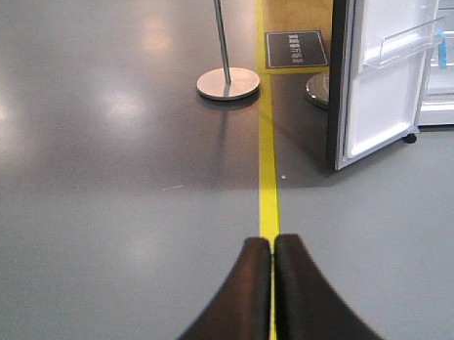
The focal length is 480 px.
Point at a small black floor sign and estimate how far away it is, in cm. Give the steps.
Position in the image: (289, 48)
Edge pixels: (267, 50), (323, 48)
Apparent size = √((323 − 267)² + (50 − 48)²) = 56 px
Physical size ≈ 28.3 cm
Depth = focal length × physical size / apparent size = 480 × 28.3 / 56 = 242.6 cm
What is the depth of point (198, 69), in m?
2.260
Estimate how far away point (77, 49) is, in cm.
251.3
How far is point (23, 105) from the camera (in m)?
2.047
